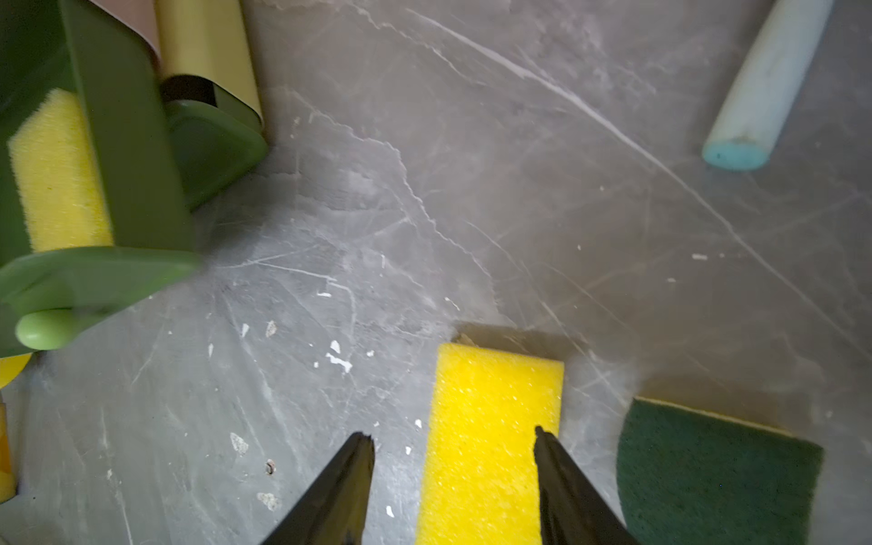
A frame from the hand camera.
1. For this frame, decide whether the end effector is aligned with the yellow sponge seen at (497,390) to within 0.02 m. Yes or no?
No
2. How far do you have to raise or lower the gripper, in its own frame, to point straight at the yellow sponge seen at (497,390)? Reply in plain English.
The up/down move of the end effector in its own frame that lines it up with the yellow sponge seen at (497,390) is 0.039 m down.
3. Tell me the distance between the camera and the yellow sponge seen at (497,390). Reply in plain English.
The depth of the yellow sponge seen at (497,390) is 0.166 m.
